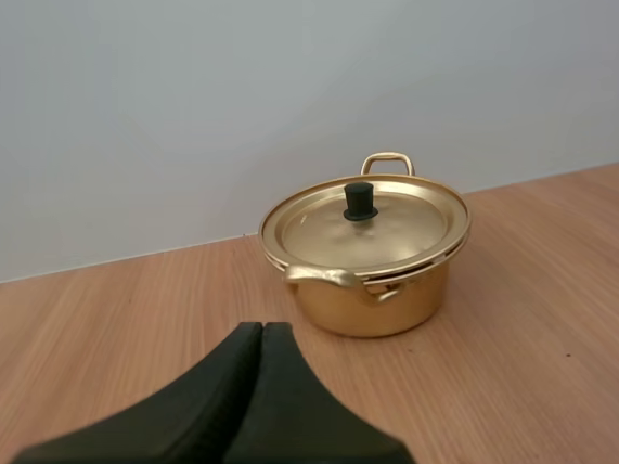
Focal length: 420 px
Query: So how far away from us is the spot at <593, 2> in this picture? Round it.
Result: 17 inches.
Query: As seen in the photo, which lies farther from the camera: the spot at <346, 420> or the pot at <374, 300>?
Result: The pot at <374, 300>.
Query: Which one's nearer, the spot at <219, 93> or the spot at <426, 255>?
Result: The spot at <426, 255>.
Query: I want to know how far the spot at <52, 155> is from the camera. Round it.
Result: 17 inches.
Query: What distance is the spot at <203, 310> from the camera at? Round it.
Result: 15 inches.
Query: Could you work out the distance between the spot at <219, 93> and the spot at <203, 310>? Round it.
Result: 9 inches.
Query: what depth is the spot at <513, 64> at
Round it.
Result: 18 inches.
